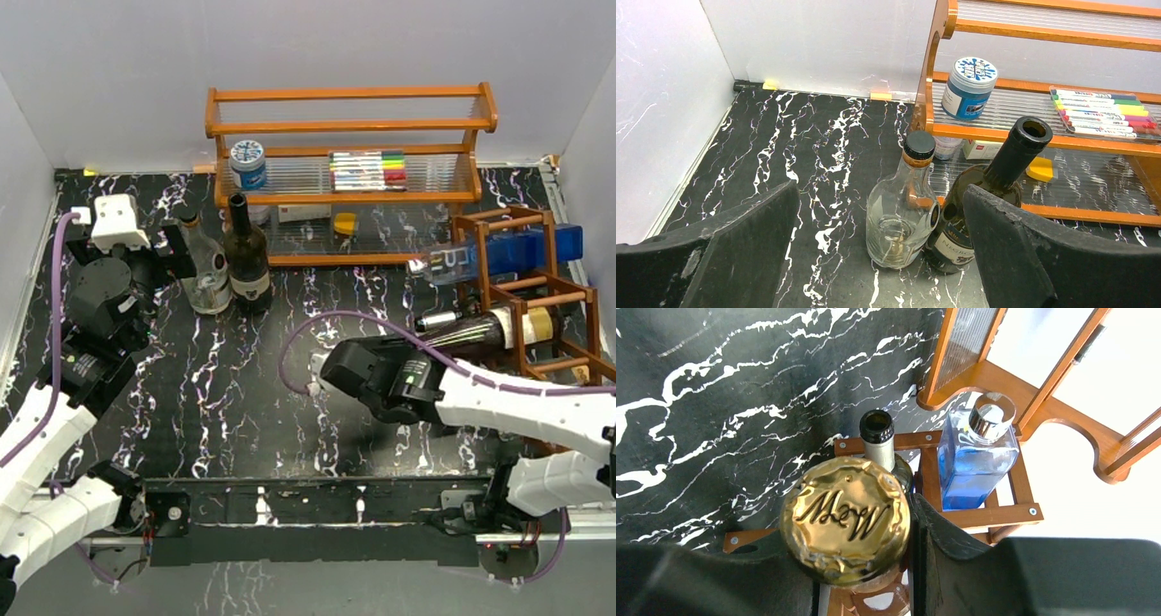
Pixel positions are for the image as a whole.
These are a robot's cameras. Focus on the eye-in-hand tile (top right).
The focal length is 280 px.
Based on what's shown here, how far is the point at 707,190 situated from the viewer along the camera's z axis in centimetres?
48.2

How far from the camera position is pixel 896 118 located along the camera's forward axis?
625 millimetres

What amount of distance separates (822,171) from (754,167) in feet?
0.419

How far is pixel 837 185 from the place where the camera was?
508 millimetres

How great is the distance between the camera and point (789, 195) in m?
0.136

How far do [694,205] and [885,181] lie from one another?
351mm

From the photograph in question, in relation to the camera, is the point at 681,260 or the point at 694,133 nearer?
the point at 681,260

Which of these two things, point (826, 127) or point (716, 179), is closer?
point (716, 179)

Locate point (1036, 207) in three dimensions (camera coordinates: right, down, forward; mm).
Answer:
(270, 89, 486)

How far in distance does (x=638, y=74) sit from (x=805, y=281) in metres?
0.400

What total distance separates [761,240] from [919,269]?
366 millimetres

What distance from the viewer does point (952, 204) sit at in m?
0.308

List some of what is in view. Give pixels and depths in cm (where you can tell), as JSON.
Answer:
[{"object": "dark bottle", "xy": [995, 186], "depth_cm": 26.7}, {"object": "clear bottle", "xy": [902, 211]}]

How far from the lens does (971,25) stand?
0.310m

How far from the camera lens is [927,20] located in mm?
544

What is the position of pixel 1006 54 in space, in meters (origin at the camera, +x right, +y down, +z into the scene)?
(0.259, -0.217, 0.584)

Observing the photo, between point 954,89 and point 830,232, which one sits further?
point 830,232

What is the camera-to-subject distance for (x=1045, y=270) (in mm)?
75
